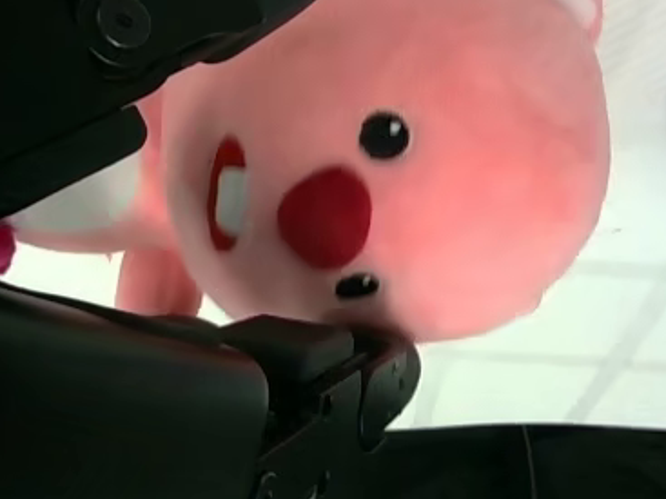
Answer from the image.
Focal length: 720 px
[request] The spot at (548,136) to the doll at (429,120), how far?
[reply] 1.1 inches.
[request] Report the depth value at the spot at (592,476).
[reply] 34.3 inches.
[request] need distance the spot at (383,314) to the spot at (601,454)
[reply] 31.2 inches.
